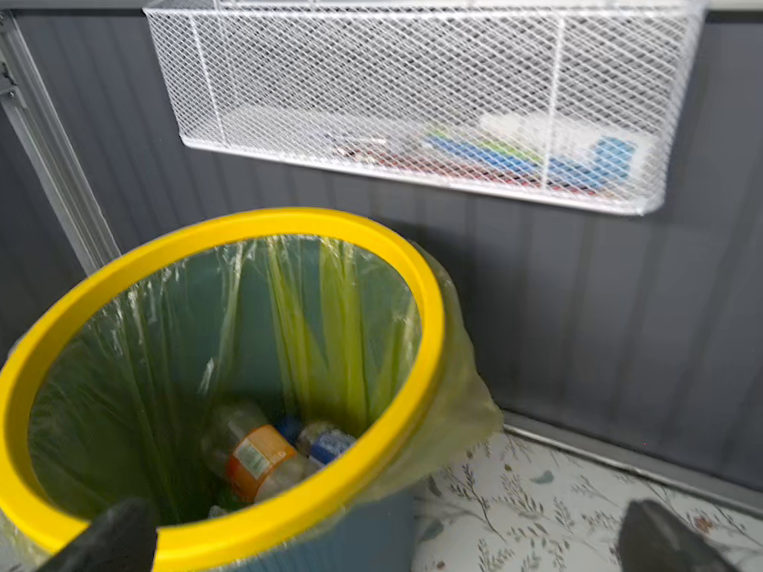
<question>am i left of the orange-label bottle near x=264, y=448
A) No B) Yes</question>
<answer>A</answer>
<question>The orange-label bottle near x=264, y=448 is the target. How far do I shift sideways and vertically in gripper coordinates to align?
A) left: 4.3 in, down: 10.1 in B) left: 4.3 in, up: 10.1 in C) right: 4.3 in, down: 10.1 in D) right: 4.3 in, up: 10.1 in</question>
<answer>A</answer>
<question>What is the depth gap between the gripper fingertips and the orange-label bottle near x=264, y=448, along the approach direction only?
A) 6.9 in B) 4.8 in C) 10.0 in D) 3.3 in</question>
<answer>C</answer>
